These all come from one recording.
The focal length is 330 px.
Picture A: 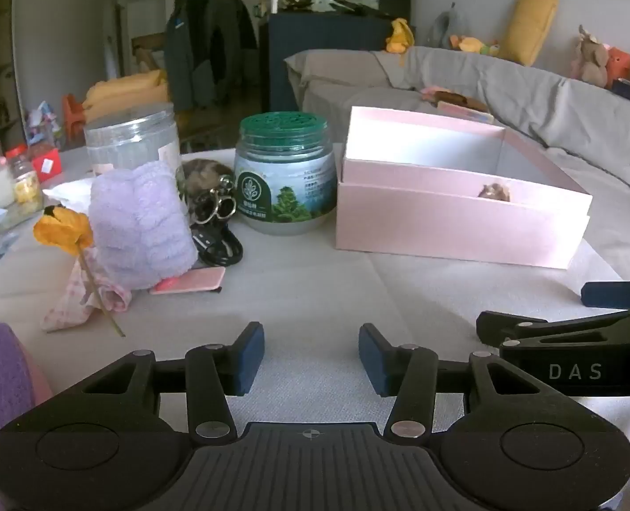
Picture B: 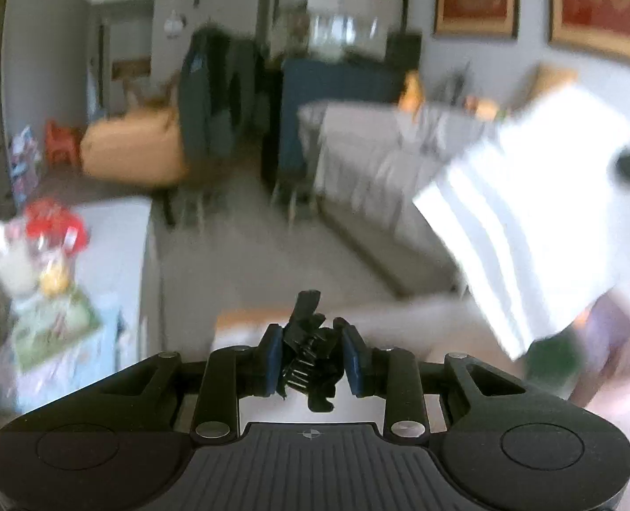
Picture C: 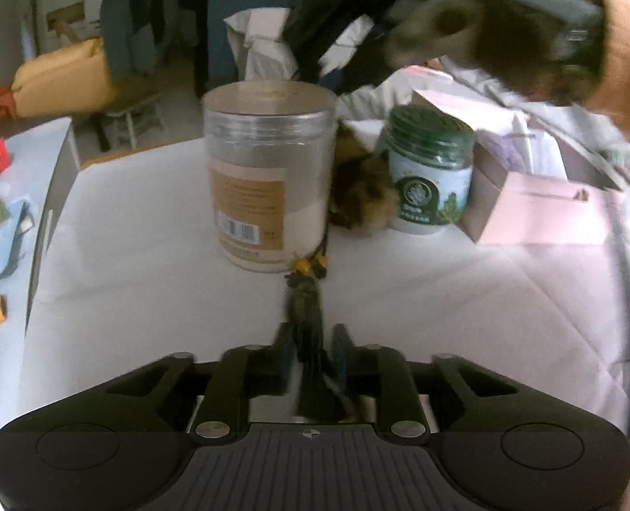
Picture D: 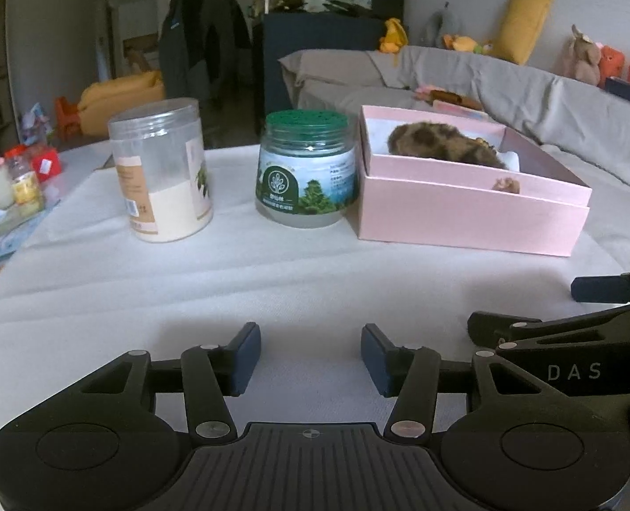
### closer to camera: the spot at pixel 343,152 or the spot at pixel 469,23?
spot at pixel 343,152

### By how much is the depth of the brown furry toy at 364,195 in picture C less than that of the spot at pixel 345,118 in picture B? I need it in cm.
148.4

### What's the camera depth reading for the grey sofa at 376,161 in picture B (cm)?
139.2

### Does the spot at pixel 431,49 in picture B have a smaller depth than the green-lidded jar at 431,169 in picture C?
No

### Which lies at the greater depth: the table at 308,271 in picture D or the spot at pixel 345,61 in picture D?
spot at pixel 345,61 in picture D

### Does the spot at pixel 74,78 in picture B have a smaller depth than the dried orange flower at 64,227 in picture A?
No

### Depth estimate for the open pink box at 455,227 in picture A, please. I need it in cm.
21.5

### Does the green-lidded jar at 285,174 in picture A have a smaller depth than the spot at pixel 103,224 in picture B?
Yes

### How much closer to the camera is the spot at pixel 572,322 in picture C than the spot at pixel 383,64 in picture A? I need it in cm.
146.6

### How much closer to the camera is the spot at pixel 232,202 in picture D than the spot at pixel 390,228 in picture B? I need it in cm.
96.9

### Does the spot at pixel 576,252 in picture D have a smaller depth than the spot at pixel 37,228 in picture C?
Yes

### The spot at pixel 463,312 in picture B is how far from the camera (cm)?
39.9

